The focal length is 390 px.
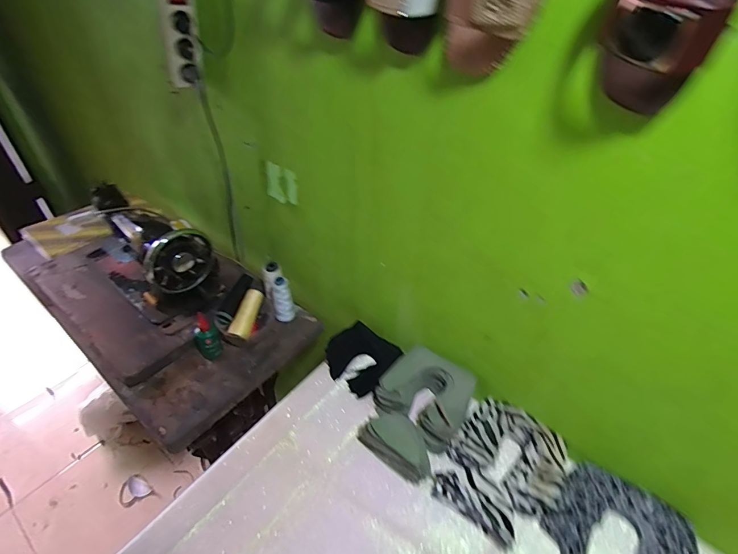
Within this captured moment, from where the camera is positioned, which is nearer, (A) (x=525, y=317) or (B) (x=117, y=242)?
(A) (x=525, y=317)

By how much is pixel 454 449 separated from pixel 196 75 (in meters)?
0.88

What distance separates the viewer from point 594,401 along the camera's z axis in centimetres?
61.0

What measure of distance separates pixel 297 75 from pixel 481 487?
73.5 cm

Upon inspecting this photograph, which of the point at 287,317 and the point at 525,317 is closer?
the point at 525,317

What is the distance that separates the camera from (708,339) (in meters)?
0.43

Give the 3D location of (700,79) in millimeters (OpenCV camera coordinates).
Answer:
(287, -170, 338)

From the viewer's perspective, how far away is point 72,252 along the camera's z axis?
3.647ft

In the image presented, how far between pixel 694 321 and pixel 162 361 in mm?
887

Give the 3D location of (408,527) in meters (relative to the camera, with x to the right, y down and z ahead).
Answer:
(0.060, 0.383, 0.598)

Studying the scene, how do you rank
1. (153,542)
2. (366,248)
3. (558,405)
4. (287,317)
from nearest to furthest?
(153,542) < (558,405) < (366,248) < (287,317)

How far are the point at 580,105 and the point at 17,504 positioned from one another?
6.367ft

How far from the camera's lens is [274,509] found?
0.61m

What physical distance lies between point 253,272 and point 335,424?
588mm

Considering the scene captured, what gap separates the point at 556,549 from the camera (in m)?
0.58

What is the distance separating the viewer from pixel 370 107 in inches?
22.97

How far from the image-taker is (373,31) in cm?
50.9

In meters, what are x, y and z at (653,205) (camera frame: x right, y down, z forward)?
(0.296, -0.074, 0.406)

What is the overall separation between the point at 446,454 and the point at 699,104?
1.924 feet

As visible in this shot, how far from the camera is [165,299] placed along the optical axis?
3.009ft

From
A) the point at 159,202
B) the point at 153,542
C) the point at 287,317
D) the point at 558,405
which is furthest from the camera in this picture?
the point at 159,202

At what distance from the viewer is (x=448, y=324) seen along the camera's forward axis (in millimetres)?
720

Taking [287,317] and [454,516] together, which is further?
[287,317]
